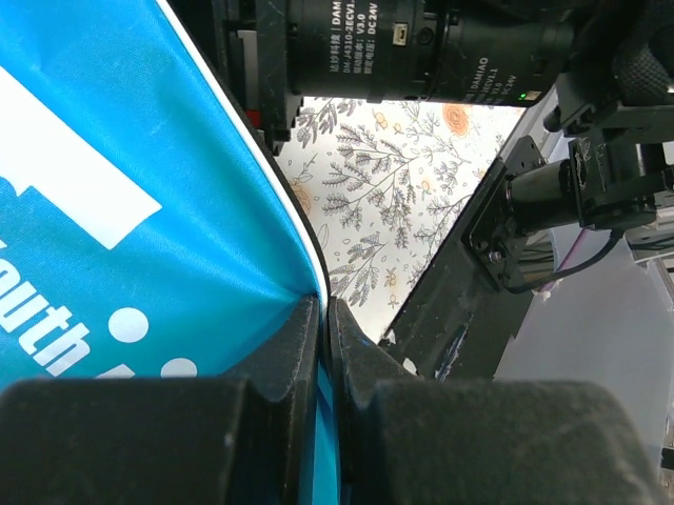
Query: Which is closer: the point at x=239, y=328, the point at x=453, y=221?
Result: the point at x=239, y=328
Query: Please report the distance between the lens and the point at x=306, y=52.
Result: approximately 0.151 m
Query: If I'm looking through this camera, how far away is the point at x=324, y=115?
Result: approximately 0.299 m
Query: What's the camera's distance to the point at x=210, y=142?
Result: approximately 0.136 m
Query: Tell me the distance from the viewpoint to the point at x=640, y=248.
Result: approximately 0.641 m
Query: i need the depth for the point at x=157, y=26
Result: approximately 0.135 m
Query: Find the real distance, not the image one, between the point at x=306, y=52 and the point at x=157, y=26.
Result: approximately 0.051 m
